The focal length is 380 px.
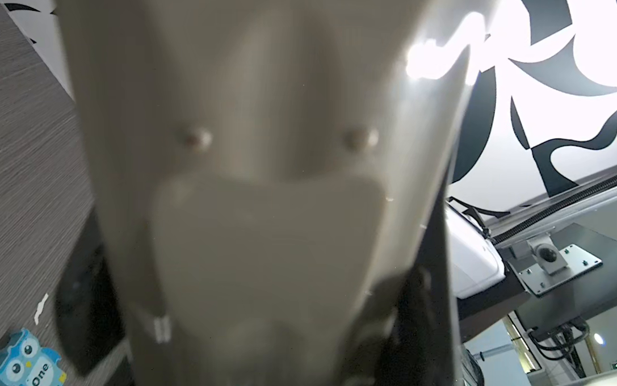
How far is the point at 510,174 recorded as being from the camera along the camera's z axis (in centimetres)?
75.1

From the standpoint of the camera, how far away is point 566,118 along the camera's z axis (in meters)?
0.706

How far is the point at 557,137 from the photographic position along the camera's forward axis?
722 millimetres

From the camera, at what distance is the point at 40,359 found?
0.361 meters

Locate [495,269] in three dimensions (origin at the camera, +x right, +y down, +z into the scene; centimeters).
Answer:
(16.5, 6.3, 38.8)

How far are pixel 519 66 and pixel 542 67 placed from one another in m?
0.035

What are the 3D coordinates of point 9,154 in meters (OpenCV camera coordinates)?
(-0.373, -0.044, 0.419)

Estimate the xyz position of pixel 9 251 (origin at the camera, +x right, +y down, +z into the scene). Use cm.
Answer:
(-33.2, 6.1, 38.3)

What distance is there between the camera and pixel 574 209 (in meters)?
0.768

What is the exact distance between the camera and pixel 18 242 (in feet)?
1.298

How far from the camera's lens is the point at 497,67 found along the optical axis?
65.7 centimetres

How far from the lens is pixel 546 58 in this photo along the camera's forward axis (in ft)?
2.150

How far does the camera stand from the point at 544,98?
687 mm

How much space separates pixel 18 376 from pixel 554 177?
2.760ft
